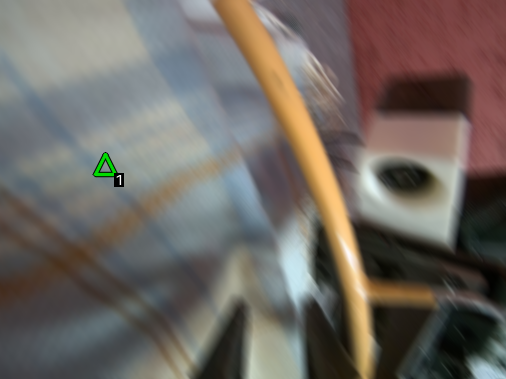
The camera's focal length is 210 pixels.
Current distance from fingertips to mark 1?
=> Roughly 83 mm.
